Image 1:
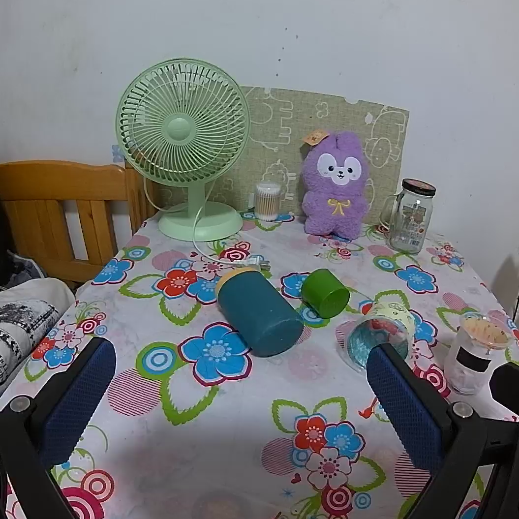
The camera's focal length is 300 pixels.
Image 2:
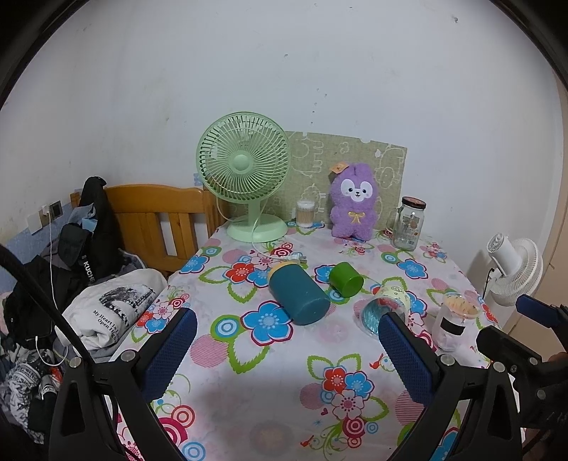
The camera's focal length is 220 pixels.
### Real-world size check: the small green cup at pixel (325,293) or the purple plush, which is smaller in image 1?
the small green cup

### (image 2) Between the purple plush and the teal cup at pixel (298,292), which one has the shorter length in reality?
the teal cup

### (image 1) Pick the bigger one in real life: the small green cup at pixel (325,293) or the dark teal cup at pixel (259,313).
the dark teal cup

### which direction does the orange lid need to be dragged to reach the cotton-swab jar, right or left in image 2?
left

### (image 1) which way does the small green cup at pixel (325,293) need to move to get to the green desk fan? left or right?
left

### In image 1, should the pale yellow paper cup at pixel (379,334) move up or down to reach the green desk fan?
up

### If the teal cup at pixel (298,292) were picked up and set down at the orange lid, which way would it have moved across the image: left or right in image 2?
right

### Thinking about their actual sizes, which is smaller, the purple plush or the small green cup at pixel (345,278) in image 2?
the small green cup

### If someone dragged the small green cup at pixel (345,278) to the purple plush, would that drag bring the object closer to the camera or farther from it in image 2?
farther

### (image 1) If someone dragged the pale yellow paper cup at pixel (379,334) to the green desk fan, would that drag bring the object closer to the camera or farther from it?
farther

